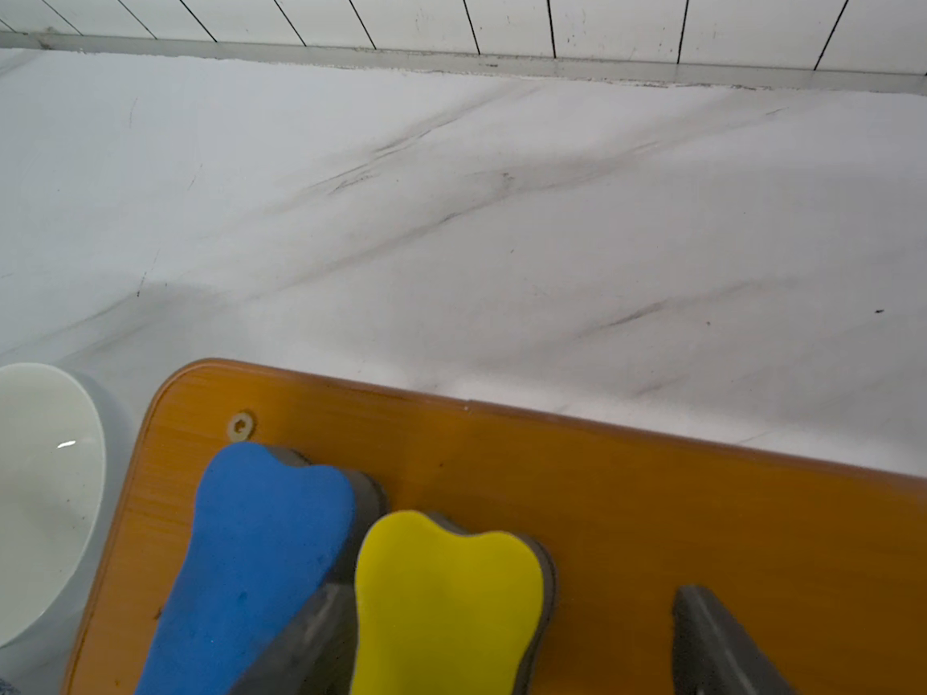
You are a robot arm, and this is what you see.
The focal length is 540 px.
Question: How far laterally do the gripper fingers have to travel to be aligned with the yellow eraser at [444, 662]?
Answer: The lateral offset of the yellow eraser at [444, 662] from the gripper fingertips is 1.3 cm left.

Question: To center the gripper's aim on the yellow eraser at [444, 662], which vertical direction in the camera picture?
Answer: In my own camera frame, to point at the yellow eraser at [444, 662] I have to go down.

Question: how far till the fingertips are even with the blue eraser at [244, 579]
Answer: In the gripper's forward direction, the gap from the tips to the blue eraser at [244, 579] measures 1.5 cm.

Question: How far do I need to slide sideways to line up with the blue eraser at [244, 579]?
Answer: The left/right displacement of the blue eraser at [244, 579] relative to the tool tip is 5.7 cm left.

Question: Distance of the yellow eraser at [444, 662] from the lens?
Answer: The yellow eraser at [444, 662] appears at a camera distance of 10.2 cm.

